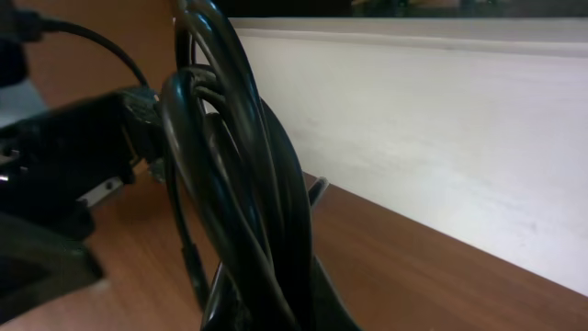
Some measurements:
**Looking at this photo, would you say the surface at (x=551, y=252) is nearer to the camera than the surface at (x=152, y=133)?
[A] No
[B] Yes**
A

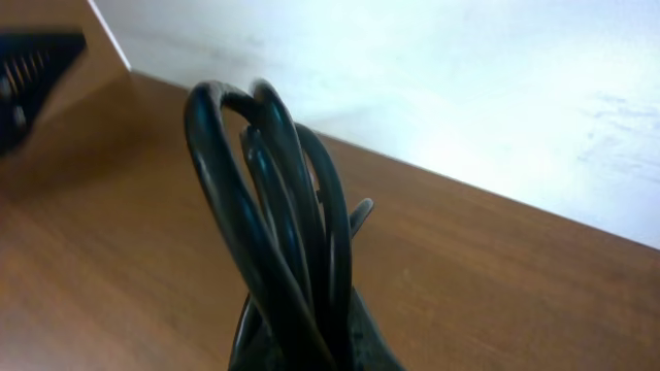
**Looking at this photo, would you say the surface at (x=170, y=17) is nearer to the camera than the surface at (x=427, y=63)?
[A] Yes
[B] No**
B

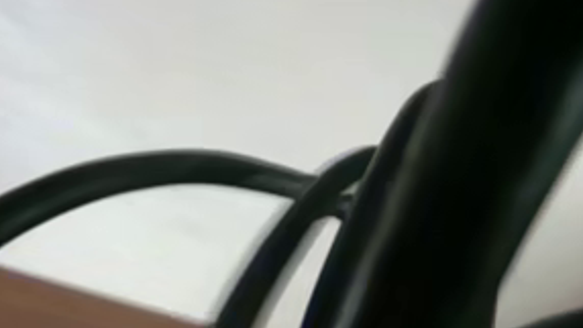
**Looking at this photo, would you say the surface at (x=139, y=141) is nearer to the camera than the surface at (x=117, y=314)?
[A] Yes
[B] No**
A

